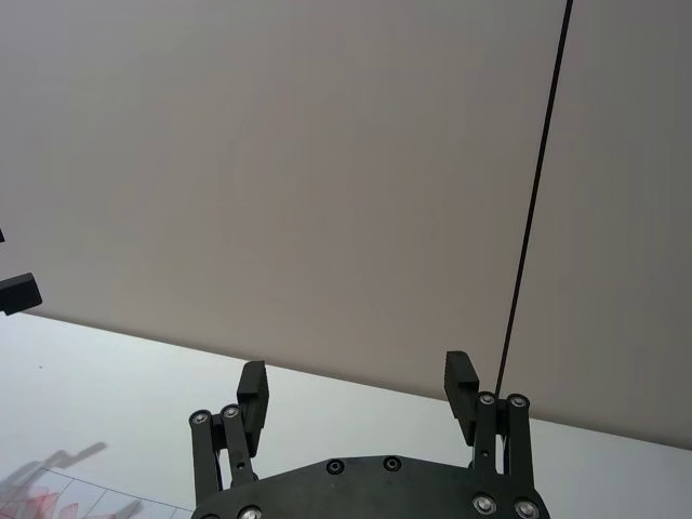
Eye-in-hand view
### Estimate the distance between the camera and the surface at column 420, row 311. Report lengths in millimetres. Reply in plain English.
That's 434 mm.

### Estimate the distance between the camera and the surface at column 390, row 426. Report lengths in millimetres. Reply in plain English.
That's 424 mm.

### Estimate the distance between the camera and the surface at column 487, row 77. Report lengths in millimetres. Reply in plain English.
That's 334 mm.

